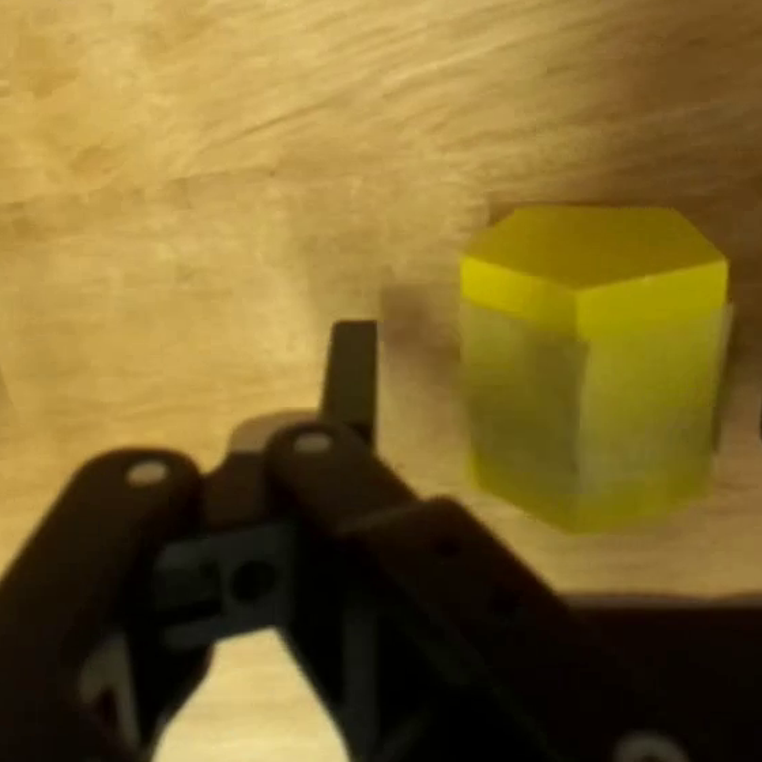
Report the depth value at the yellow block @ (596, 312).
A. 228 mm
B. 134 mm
B. 134 mm
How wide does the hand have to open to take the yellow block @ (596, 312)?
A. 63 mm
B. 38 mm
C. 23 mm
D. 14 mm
B. 38 mm
